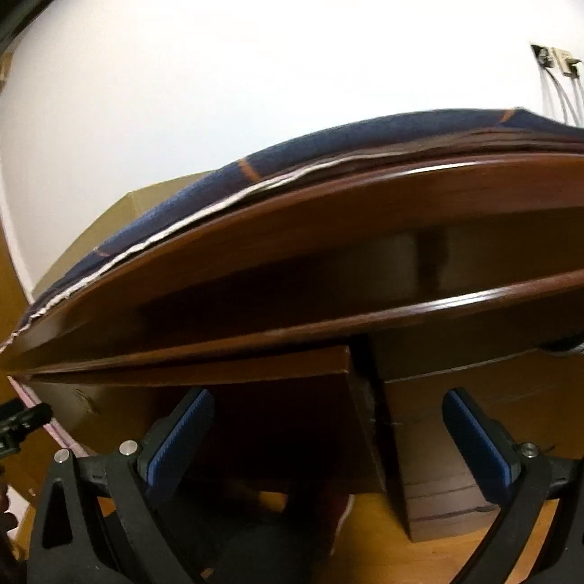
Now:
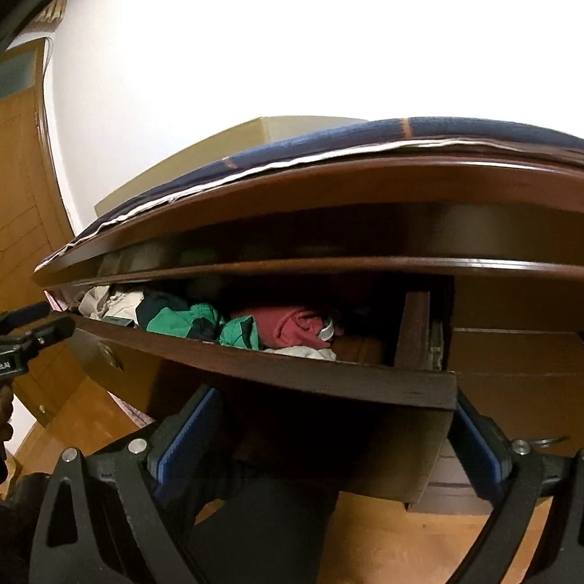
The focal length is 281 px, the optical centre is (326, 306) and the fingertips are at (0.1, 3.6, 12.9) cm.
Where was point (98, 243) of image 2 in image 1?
[41, 331]
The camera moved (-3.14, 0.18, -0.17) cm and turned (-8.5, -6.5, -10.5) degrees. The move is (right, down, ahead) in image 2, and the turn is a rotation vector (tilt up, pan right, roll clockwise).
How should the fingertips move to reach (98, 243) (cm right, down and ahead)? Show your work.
Same point in image 1: (41, 331)
Lens distortion: too large to triangulate
Depth ≈ 16.9 cm
Right of the camera ≈ -18.8 cm
Down from the camera ≈ -5.1 cm
Offset = (right, down, depth) − fingertips = (-18.8, -5.1, 16.9) − (0.1, 3.6, 12.9) = (-18.9, -8.7, 4.0) cm
Would the fingertips close on that exact spot? no
